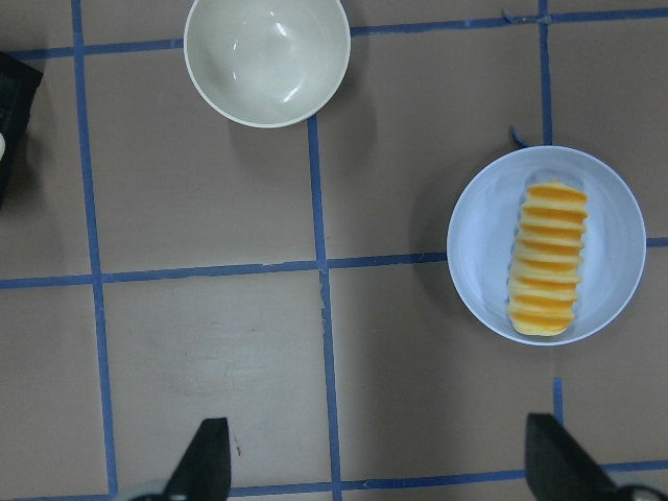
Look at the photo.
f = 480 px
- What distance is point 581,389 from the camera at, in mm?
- 513 millimeters
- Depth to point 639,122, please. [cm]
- 50.2 centimeters
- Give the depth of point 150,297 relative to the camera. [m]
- 0.511 meters
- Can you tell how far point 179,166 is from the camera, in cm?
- 50.5 centimeters
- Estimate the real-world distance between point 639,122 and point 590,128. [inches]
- 2.0 inches
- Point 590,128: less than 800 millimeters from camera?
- yes
